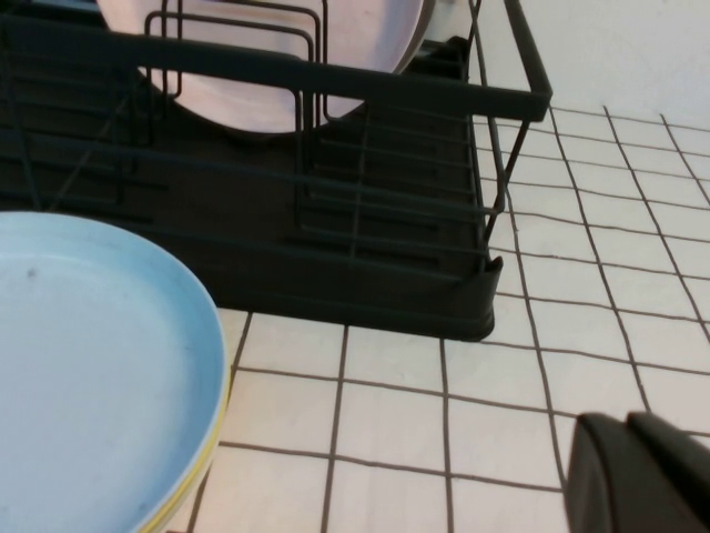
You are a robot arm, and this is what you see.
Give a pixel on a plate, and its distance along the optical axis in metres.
[89, 368], 0.301 meters
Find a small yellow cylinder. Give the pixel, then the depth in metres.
I can't spot any small yellow cylinder.
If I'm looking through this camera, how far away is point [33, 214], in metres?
Relative to the camera, point [33, 214] sits at a depth of 0.324 meters.
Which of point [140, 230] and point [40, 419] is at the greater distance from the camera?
Checking point [140, 230] against point [40, 419], the farther from the camera turns out to be point [140, 230].
